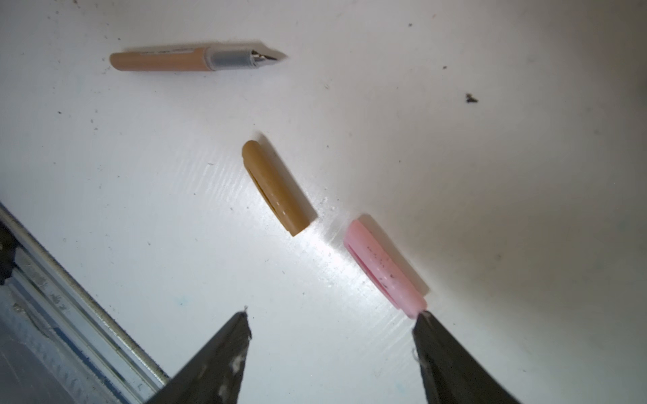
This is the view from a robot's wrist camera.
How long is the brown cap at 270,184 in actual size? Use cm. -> 5.7 cm
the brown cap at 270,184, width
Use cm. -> 1.5 cm
